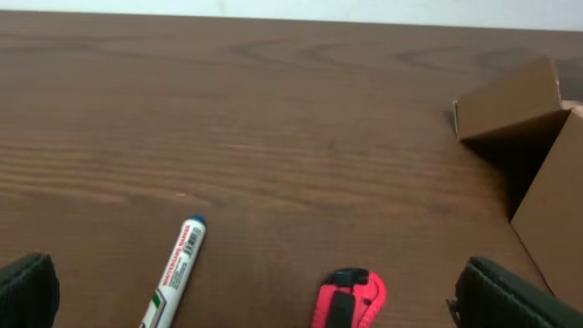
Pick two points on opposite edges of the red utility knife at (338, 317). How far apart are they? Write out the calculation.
Actual span ≈ 3.0 cm
Edges: (315, 312), (369, 325)
Apparent span = √((369 − 315)² + (325 − 312)²) = 56 px
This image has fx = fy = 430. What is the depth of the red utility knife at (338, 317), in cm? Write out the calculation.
Distance = focal length × actual span / apparent span = 430 × 3.0 / 56 = 23.0 cm
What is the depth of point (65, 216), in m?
0.303
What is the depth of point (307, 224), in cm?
30.2
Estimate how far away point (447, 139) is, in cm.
38.6
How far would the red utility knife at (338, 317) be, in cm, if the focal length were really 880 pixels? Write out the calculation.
Distance = focal length × actual span / apparent span = 880 × 3.0 / 56 = 47.1 cm
